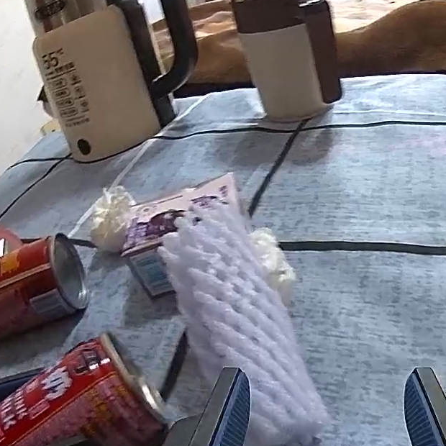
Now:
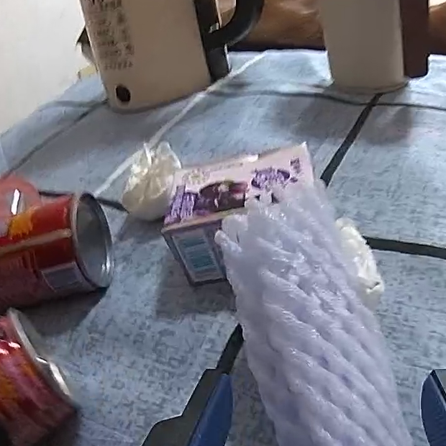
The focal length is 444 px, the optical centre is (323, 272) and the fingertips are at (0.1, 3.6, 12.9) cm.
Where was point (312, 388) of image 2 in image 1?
[230, 348]
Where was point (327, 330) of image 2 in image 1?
[239, 305]
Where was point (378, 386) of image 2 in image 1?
[278, 342]
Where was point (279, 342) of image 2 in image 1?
[206, 318]
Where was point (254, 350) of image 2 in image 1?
[192, 331]
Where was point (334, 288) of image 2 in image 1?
[244, 276]
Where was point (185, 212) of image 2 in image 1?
[139, 238]
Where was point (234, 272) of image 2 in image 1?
[174, 275]
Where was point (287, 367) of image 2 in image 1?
[213, 336]
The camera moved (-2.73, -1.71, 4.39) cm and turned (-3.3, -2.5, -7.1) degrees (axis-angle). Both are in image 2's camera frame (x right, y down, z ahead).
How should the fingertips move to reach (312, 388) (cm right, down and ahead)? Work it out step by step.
In image 1: (230, 348)
Lens distortion: small
Without the rotation = (230, 348) rotated by (3.3, 2.5, 7.1) degrees = (244, 311)
Shift in y = 311 - 388 = -77 px
Pixels from centre = 311 - 272 = 39 px
Depth = (focal length * move down - pixels from centre * move ahead) / shift = (444 * (-1.71) - 39 * 4.39) / (-77) = (-759.24 - 171.21) / (-77) = -930.45 / (-77) = 12.1 cm
Right of the camera = (x - centre x) * depth / focal length = (312 - 323) * 12.1 / 444 = -0.3 cm
Down from the camera = (y - centre y) * depth / focal length = (388 - 272) * 12.1 / 444 = 3.2 cm
Offset = (right, down, depth) - fingertips = (-0.3, 3.2, 12.1) - (0.1, 3.6, 12.9) = (-0.4, -0.4, -0.8) cm
Between the fingers? yes
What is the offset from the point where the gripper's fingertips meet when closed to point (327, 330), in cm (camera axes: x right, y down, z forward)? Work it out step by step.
In image 1: (239, 305)
Lens distortion: small
Without the rotation = (239, 305) rotated by (3.3, 2.5, 7.1) degrees = (257, 270)
Shift in x = 257 - 327 = -70 px
Pixels from centre = 257 - 323 = -66 px
Depth = (focal length * move right - pixels from centre * move ahead) / shift = (444 * (-2.73) - (-66) * 4.39) / (-70) = (-1212.12 - (-289.74)) / (-70) = -922.38 / (-70) = 13.2 cm
Right of the camera = (x - centre x) * depth / focal length = (327 - 323) * 13.2 / 444 = 0.1 cm
Down from the camera = (y - centre y) * depth / focal length = (330 - 272) * 13.2 / 444 = 1.7 cm
Offset = (right, down, depth) - fingertips = (0.1, 1.7, 13.2) - (0.1, 3.6, 12.9) = (0.0, -1.9, 0.3) cm
Between the fingers? no
